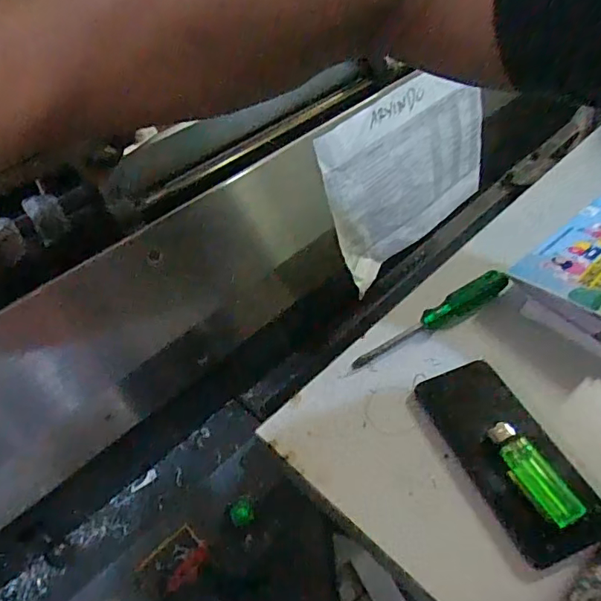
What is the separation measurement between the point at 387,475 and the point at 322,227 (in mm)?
266

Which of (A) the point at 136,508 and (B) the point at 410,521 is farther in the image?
(A) the point at 136,508

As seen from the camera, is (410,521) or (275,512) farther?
(275,512)

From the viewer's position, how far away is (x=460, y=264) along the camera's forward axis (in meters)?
0.56

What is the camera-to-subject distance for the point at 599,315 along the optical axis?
0.46 m

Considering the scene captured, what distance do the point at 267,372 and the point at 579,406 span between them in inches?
13.53

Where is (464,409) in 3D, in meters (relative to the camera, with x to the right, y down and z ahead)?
(0.139, 0.092, 0.439)

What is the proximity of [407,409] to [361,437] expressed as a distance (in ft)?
0.16

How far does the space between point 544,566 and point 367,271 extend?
0.39m

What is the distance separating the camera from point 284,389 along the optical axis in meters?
0.63

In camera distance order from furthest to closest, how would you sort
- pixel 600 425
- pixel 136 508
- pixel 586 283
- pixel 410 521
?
1. pixel 136 508
2. pixel 586 283
3. pixel 600 425
4. pixel 410 521

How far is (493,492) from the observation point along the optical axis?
39.4 centimetres

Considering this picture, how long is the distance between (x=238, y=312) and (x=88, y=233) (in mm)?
169

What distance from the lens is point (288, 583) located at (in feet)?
1.81

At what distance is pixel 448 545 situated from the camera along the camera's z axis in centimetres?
37.4

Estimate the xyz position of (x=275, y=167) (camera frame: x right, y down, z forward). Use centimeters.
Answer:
(-2.3, -12.4, 48.6)

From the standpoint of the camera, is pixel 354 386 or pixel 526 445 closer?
pixel 526 445

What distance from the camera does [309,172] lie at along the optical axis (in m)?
0.52

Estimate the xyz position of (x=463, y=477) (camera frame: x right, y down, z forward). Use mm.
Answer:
(126, 138, 403)

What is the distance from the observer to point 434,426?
43.3cm

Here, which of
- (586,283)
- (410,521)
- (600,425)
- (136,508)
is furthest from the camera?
(136,508)

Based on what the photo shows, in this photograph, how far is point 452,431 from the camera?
428mm

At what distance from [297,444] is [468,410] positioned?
14.6cm
